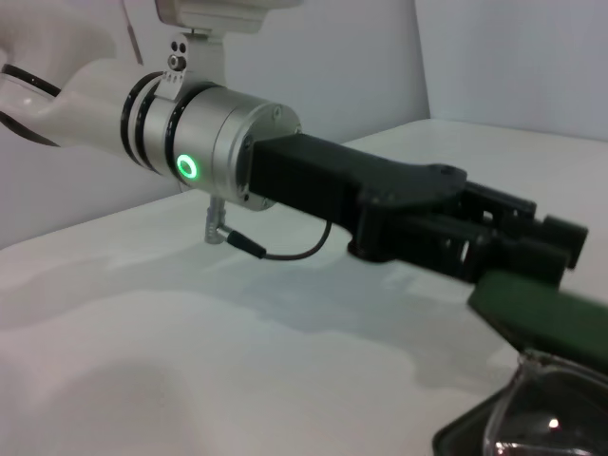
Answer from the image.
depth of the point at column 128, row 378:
0.345 meters.
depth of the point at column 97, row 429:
0.304 meters.
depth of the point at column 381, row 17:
0.808 meters.
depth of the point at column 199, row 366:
0.344 meters.
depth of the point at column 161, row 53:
0.701 meters.
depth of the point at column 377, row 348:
0.327 meters.
